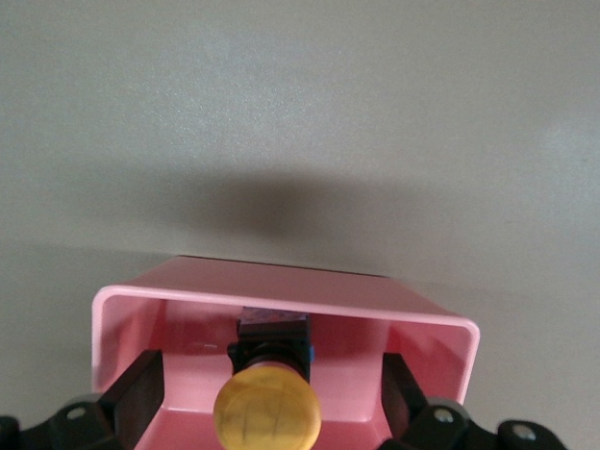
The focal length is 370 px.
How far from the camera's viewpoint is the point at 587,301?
0.750 ft

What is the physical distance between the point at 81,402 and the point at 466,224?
0.20m

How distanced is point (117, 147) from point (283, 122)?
0.278ft

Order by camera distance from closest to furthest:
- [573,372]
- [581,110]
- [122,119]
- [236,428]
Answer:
[236,428]
[122,119]
[581,110]
[573,372]

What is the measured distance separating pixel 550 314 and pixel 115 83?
28.0cm

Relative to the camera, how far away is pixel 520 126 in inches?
8.06

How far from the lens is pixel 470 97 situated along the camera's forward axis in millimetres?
199

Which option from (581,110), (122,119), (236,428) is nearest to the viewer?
(236,428)

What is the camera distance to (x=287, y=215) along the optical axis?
7.94 inches

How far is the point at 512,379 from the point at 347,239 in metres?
0.14

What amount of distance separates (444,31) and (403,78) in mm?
32

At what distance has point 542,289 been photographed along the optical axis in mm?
224

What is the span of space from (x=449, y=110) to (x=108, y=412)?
0.667 ft

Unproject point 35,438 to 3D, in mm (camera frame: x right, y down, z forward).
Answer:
(-73, 59, 102)

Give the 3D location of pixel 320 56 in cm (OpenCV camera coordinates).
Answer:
(1.0, -8.6, 18.9)

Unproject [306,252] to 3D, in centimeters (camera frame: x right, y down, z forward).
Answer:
(0.3, 1.5, 20.6)

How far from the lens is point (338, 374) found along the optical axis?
21.9cm

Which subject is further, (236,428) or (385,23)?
(385,23)

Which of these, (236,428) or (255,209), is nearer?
(236,428)

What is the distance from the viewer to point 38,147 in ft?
0.60

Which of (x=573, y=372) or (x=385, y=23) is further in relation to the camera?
(x=573, y=372)

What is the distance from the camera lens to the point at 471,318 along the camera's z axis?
22.3 cm

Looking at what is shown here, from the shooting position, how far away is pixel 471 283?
8.61 inches
